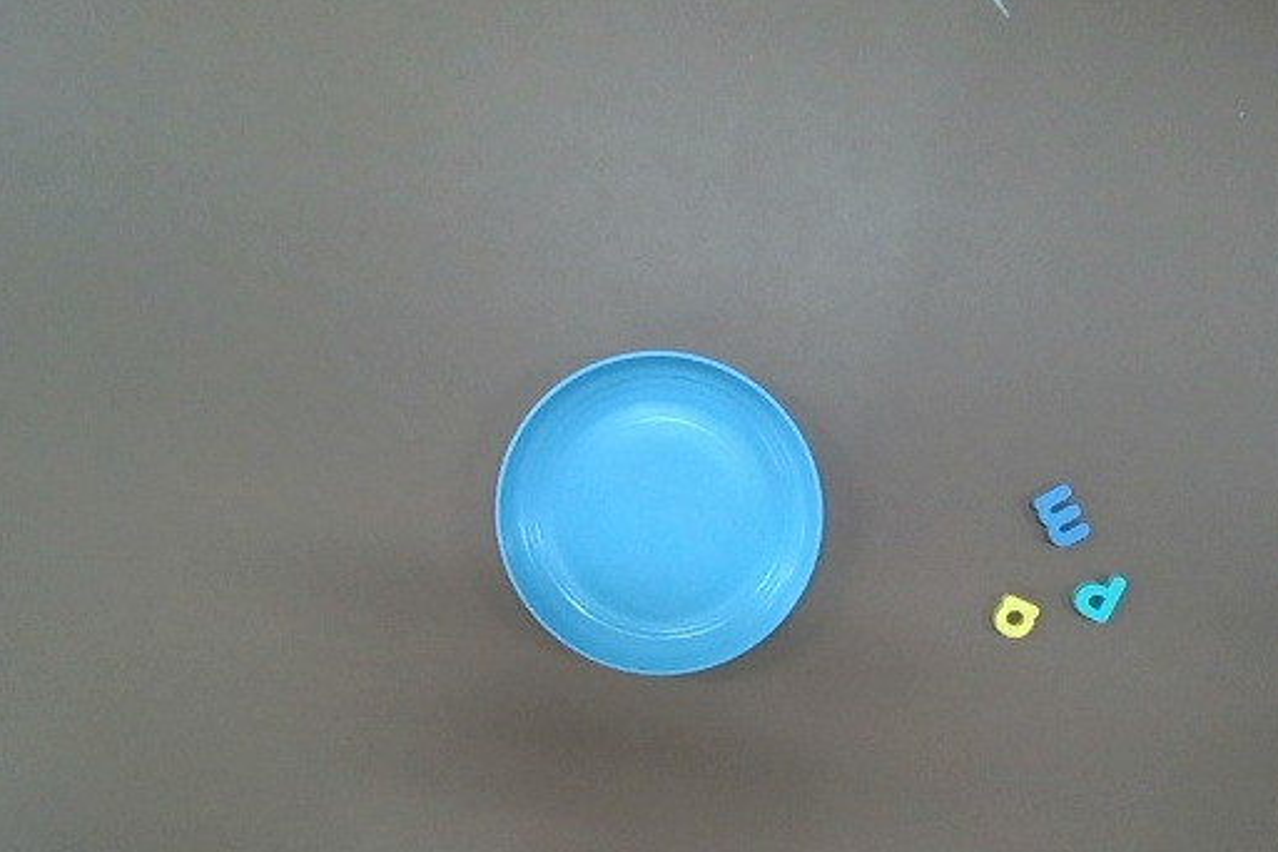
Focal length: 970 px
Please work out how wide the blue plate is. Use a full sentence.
In reality, the blue plate is 196mm wide.
